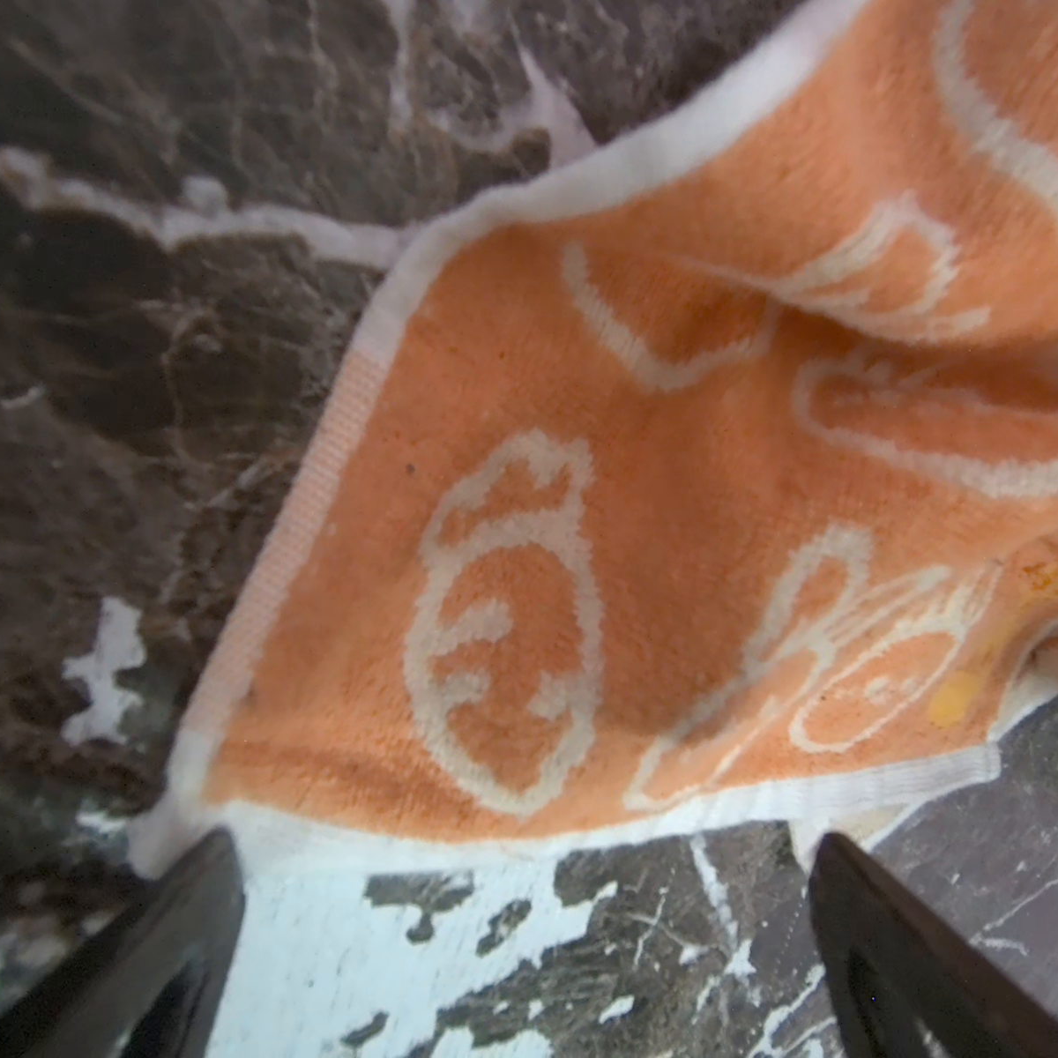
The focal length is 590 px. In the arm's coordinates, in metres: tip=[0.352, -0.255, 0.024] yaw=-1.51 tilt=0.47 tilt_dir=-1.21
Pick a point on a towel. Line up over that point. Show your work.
Towel: at (796, 457)
Spot straight below the gripper: (472, 798)
Offset right in the image ≈ 0.056 m
Offset up in the image ≈ 0.057 m
Image right, in the arm's axes = (cos(yaw), sin(yaw)) = (cos(-1.51), sin(-1.51)) = (0.061, -0.998)
Image up, in the arm's axes = (-sin(yaw), cos(yaw)) = (0.998, 0.061)
Move = offset right * image right + offset up * image up = 0.056 * (0.061, -0.998) + 0.057 * (0.998, 0.061) = (0.060, -0.052) m
New position = tip + move = (0.352, -0.255) + (0.060, -0.052) = (0.412, -0.307) m
Distance to move = sqrt(0.060^2 + (-0.052)^2) = 0.079 m
Lined up already (within 0.02 m)? 0.079 >= 0.02, so no
